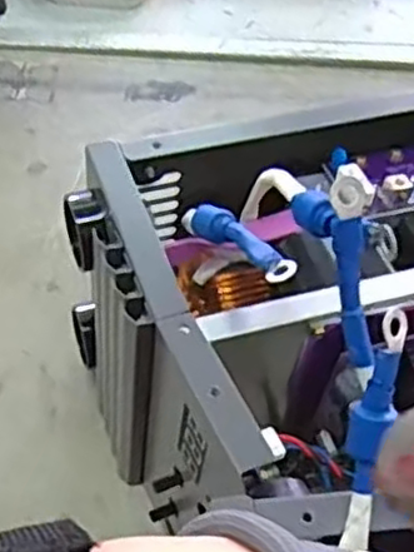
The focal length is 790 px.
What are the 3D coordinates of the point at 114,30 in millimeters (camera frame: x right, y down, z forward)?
(-80, -208, 688)

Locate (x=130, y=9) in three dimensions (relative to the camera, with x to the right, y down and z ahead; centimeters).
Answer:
(-6.9, -23.4, 71.2)

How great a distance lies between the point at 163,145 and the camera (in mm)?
383

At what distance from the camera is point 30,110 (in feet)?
2.036

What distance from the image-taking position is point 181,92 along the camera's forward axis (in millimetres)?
641

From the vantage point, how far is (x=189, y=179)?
0.420 metres

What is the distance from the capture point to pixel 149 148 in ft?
1.247

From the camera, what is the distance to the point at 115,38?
682mm

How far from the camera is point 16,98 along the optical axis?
0.629 metres

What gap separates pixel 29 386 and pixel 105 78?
290 mm

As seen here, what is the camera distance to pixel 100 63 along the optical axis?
2.144ft

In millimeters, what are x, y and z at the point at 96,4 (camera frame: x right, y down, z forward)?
(-98, -239, 712)

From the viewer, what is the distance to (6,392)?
18.01 inches
